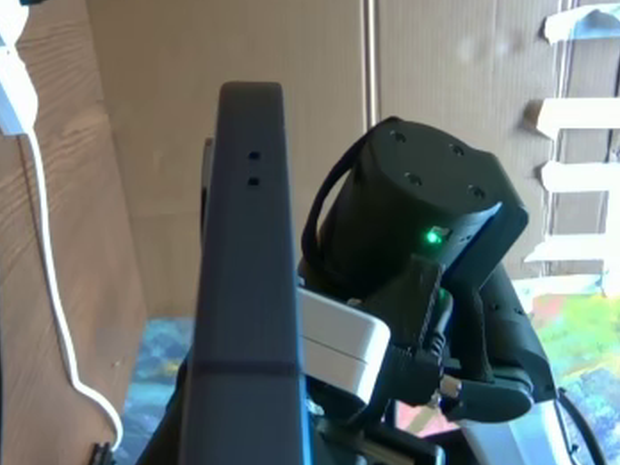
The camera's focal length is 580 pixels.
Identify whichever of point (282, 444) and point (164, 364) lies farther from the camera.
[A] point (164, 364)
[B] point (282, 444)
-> [A] point (164, 364)
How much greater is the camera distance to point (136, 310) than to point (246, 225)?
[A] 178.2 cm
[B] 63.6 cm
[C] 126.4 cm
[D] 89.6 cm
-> [D] 89.6 cm
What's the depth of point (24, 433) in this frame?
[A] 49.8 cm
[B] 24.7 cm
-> [A] 49.8 cm
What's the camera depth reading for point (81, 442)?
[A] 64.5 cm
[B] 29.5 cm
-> [A] 64.5 cm
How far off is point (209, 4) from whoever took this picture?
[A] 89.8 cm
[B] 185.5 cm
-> [A] 89.8 cm
